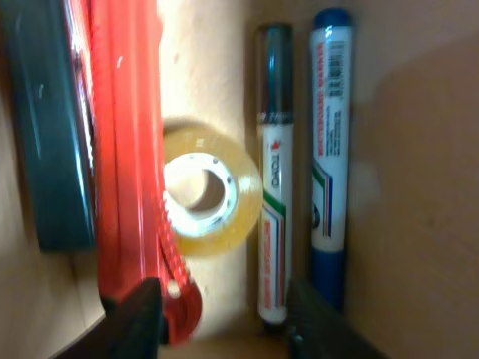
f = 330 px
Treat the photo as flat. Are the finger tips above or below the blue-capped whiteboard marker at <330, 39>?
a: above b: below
b
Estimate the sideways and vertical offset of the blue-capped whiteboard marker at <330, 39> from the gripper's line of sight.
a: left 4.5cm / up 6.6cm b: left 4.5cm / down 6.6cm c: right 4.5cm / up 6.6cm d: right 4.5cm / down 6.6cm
c
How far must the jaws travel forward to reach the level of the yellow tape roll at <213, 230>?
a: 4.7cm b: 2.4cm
a
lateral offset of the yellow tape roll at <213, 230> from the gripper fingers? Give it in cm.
left 0.2cm
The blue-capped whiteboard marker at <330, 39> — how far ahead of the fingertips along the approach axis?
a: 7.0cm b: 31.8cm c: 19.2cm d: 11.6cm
a
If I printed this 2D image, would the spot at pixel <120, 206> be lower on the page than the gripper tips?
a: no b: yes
a
